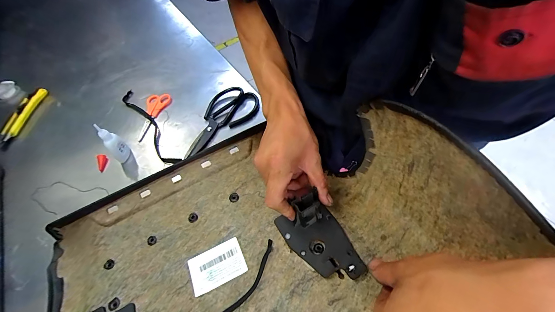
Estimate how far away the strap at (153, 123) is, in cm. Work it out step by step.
Endpoints: (126, 93), (174, 164)
Real size ~ 18.1 cm
Apparent size = sqrt((174 - 126)**2 + (164 - 93)**2) = 86 px
Focal length ~ 260 px
Distance = focal length * real size / apparent size = 260 * 18.1 / 86 = 54.7 cm
